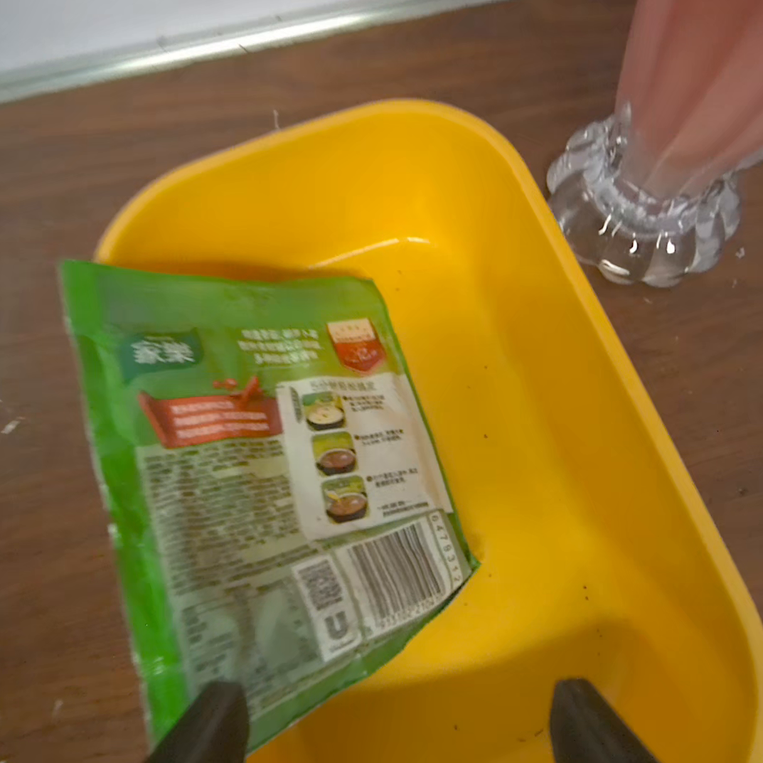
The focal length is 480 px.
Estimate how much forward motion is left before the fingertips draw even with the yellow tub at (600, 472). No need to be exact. 0.10 metres
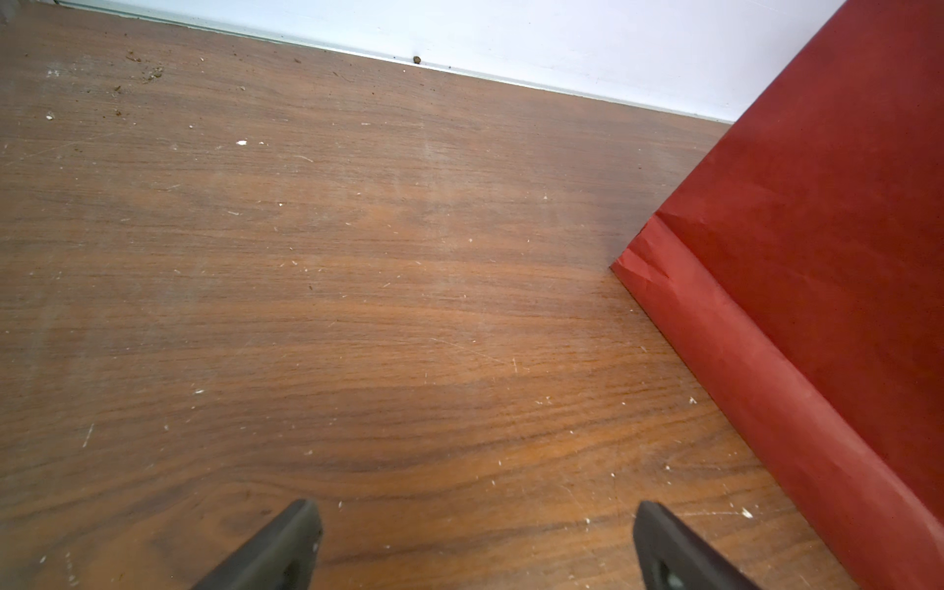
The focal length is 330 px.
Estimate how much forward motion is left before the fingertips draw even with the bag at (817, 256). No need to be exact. 0.08 metres
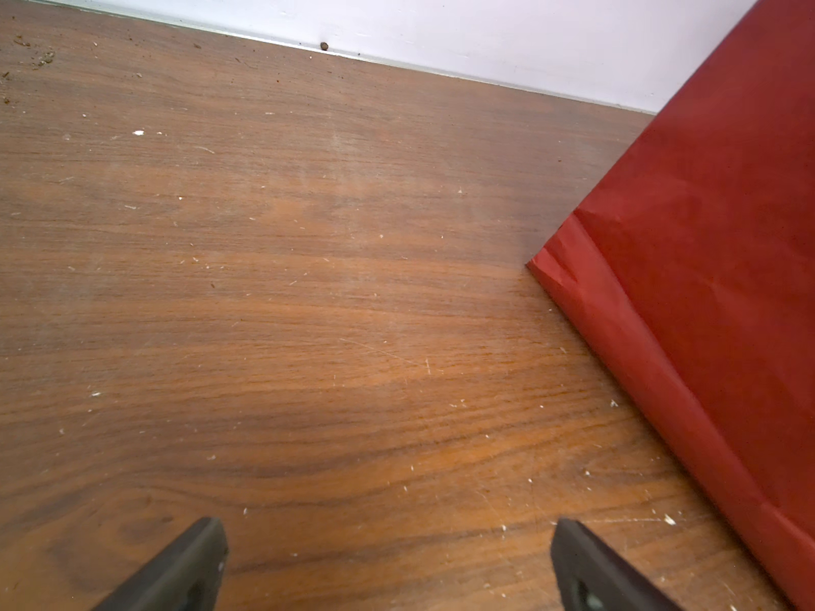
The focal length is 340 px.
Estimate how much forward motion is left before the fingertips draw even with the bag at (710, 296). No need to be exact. 0.09 metres
